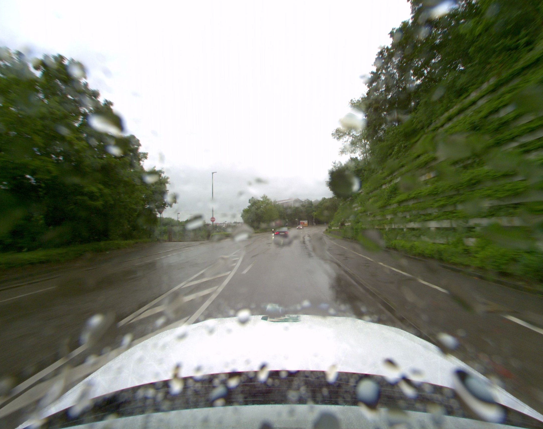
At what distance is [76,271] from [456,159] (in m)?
13.9

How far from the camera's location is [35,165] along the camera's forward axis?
7.95 m

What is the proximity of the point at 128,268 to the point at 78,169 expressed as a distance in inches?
207

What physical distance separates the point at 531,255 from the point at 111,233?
1744 cm

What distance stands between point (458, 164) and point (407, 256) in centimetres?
402

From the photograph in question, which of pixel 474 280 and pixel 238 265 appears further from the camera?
pixel 238 265

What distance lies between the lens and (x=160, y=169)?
20251 millimetres

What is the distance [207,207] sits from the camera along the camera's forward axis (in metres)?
29.9

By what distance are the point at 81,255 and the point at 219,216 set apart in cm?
2028

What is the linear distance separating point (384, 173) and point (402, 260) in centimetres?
1061

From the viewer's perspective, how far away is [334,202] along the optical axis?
162 ft

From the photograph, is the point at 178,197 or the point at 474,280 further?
the point at 178,197

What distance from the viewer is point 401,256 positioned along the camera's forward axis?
927 cm

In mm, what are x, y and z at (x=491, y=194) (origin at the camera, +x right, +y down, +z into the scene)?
(6216, -546, 6693)

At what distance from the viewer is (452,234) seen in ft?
26.0

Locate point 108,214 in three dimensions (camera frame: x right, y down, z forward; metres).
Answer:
(-8.49, 0.02, 12.86)

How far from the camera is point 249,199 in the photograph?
197ft

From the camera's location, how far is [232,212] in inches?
1198

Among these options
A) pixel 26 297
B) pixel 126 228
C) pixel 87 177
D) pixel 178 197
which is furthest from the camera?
pixel 178 197

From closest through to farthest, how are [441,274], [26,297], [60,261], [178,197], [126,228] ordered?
[26,297] → [441,274] → [60,261] → [126,228] → [178,197]

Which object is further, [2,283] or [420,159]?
[420,159]

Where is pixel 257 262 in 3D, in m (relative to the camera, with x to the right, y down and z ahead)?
(-0.56, 1.90, 9.65)

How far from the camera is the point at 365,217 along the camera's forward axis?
63.8 ft
